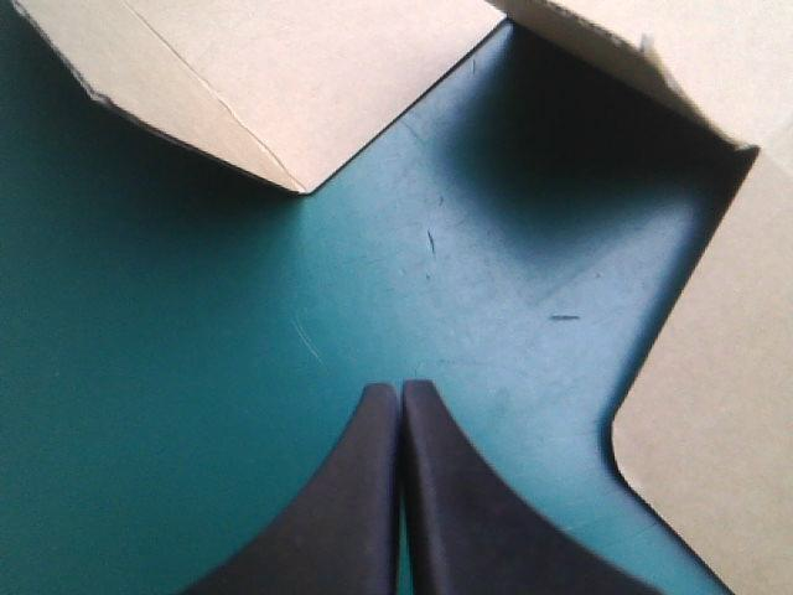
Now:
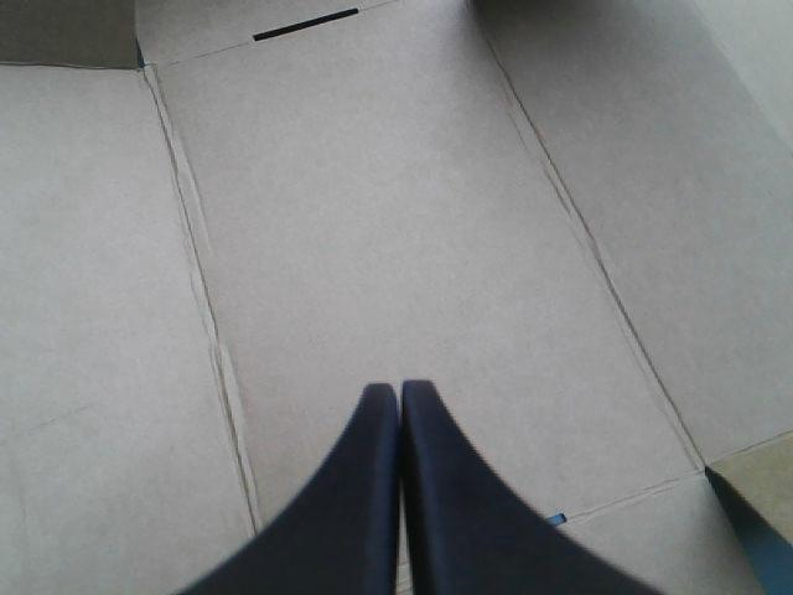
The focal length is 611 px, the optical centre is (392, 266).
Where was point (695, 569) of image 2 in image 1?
out of view
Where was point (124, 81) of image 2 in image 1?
out of view
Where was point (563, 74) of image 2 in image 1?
out of view
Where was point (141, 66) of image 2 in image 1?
out of view
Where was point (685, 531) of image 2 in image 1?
out of view
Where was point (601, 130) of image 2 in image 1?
out of view
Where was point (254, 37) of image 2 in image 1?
out of view
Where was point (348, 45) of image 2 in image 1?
out of view
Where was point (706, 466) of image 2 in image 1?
out of view
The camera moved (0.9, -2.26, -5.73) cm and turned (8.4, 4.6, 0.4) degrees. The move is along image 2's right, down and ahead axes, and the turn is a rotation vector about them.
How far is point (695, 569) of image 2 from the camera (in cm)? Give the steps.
Same point in image 1: out of view, so can't triangulate
Depth by eye ≈ 23.6 cm
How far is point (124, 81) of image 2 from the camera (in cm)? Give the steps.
Same point in image 1: out of view, so can't triangulate
Depth by eye ≈ 32.9 cm
